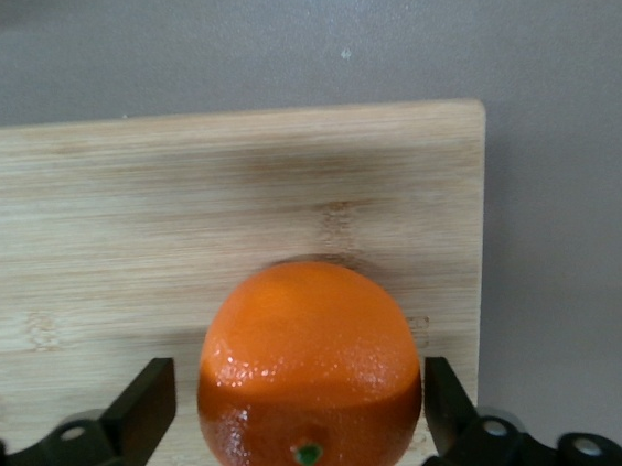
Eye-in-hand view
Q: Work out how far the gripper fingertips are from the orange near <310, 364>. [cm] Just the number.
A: 4.8
